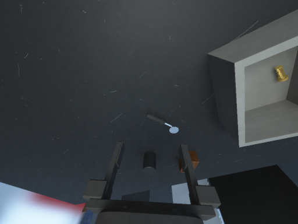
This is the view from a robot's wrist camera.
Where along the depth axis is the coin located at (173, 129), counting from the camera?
21.0 cm

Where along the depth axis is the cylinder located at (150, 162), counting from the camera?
23.9 cm

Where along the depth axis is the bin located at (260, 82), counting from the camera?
14.4 cm

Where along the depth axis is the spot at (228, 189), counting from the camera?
140.7 cm

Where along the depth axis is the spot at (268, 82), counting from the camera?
14.4 cm

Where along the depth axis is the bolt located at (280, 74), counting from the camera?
13.0 cm

